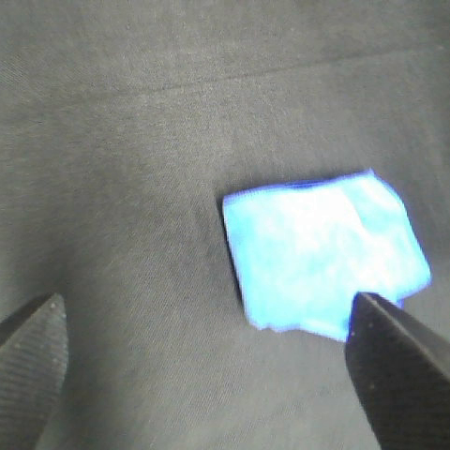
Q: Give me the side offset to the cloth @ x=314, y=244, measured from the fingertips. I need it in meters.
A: Right: 0.091 meters
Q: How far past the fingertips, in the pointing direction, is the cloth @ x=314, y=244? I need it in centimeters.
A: 24.0 centimeters
